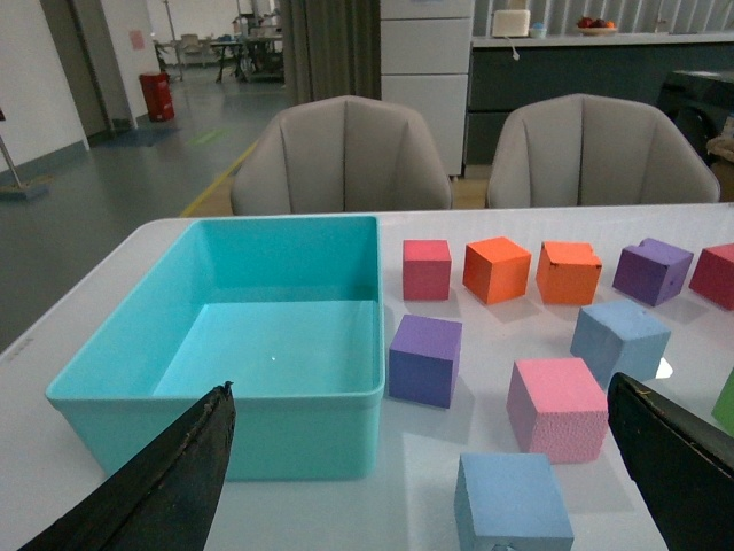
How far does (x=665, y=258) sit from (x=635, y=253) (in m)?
0.033

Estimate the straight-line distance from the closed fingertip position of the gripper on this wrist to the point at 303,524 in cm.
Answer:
29.1

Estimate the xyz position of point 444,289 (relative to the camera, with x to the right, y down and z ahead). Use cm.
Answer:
(10.0, 1.0, 58.8)

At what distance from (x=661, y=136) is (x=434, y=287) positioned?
784 millimetres

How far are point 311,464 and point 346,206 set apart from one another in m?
0.797

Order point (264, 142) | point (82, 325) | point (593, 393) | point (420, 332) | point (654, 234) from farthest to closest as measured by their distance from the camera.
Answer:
point (264, 142), point (654, 234), point (82, 325), point (420, 332), point (593, 393)

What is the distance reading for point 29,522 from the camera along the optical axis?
34.9cm

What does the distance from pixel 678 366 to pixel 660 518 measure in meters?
0.477

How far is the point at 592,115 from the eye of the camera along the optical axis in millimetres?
1048

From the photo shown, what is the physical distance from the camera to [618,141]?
1.031m

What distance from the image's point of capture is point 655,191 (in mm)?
1011

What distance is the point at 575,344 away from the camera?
0.483 meters

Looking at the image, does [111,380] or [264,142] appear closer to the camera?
[111,380]

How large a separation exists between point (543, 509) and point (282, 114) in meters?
0.975

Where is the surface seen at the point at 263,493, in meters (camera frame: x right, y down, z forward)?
(-0.082, 0.167, 0.362)

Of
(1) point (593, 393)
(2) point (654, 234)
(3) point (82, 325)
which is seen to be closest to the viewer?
(1) point (593, 393)

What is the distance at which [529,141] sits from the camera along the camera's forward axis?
40.24 inches

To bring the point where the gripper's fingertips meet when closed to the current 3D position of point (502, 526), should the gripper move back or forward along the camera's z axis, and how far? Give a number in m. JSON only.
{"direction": "forward", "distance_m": 0.170}

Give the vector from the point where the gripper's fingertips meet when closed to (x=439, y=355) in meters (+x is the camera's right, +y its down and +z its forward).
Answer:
(0.056, 0.043, 0.301)

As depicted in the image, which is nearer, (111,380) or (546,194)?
(111,380)

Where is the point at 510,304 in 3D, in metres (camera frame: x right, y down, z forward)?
(0.186, 0.029, 0.588)

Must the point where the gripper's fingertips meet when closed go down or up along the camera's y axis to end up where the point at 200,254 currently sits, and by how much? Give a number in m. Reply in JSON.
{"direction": "up", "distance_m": 0.057}

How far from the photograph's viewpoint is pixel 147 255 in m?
0.740

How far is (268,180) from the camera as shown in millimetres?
1013

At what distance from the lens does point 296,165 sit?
1.043m

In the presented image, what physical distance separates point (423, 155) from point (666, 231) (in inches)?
18.88

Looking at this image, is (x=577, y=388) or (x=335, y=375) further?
(x=335, y=375)
